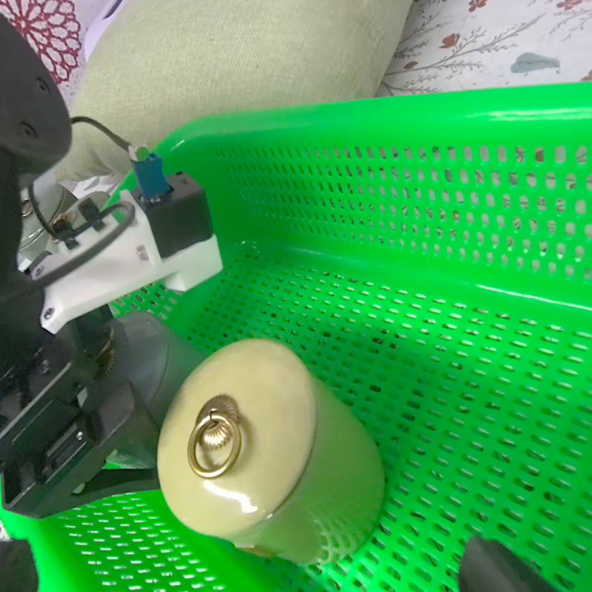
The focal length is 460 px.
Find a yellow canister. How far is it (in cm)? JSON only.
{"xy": [268, 460], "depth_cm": 17.1}
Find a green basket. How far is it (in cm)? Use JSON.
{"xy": [588, 286], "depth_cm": 21.6}
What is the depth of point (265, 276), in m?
0.36
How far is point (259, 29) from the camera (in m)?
0.33
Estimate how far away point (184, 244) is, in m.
0.22
